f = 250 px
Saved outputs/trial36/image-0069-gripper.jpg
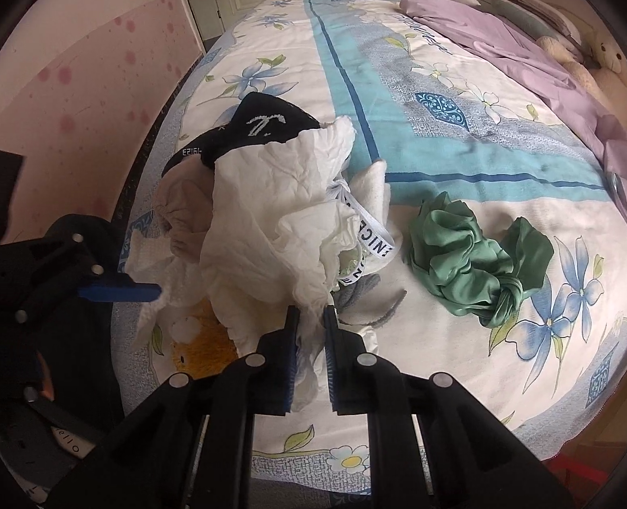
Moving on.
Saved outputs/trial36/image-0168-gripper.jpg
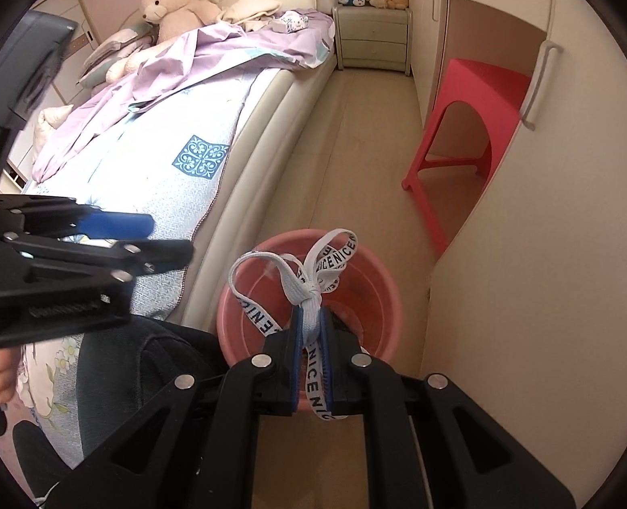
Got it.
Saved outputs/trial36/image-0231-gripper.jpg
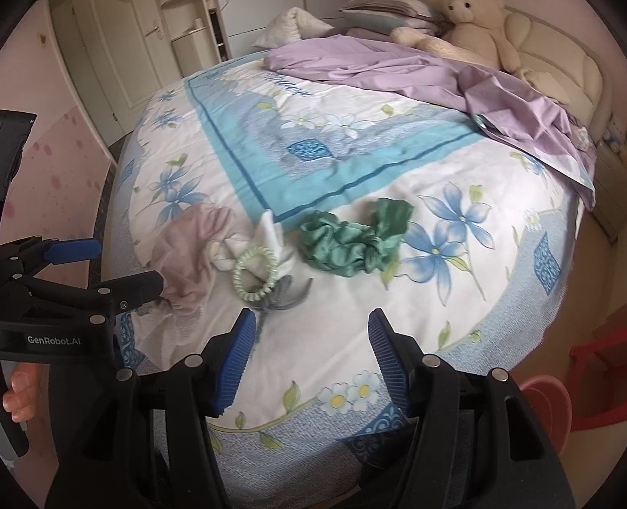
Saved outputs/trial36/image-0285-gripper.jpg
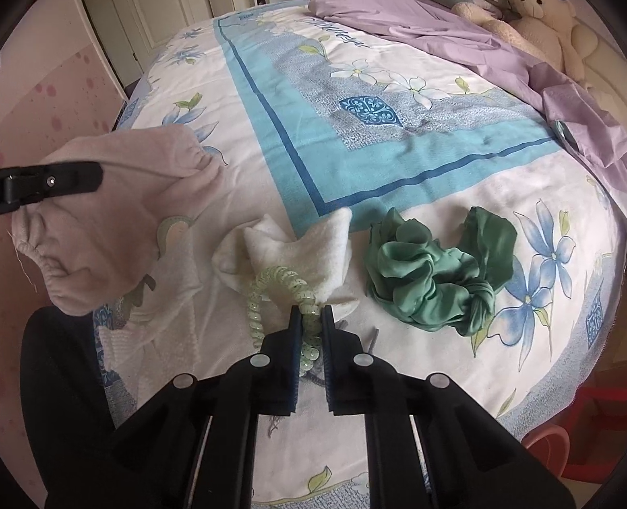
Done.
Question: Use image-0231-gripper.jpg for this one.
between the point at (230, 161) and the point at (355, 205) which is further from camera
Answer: The point at (230, 161)

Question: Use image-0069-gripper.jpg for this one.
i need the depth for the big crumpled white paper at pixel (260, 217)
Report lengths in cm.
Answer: 12 cm

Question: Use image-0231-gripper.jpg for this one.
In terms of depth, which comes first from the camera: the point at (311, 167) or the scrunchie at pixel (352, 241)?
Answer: The scrunchie at pixel (352, 241)

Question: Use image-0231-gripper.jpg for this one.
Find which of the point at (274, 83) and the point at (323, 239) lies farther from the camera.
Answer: The point at (274, 83)

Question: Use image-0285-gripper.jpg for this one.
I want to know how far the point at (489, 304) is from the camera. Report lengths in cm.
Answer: 13 cm

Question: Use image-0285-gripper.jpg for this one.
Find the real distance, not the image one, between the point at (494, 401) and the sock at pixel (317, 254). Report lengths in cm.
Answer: 20 cm

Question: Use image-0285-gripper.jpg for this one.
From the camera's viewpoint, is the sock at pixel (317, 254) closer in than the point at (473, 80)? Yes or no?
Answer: Yes

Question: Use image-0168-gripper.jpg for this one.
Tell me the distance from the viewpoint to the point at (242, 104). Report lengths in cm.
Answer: 49 cm

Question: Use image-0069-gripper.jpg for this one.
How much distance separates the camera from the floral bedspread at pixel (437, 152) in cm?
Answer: 23 cm

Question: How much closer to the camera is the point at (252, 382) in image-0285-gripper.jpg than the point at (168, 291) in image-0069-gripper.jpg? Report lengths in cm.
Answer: 11 cm

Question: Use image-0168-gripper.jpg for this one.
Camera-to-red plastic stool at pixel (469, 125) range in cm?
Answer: 54 cm

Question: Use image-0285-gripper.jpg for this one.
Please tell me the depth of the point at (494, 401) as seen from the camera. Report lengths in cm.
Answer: 14 cm

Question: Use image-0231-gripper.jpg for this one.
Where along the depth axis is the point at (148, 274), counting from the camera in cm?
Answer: 13 cm

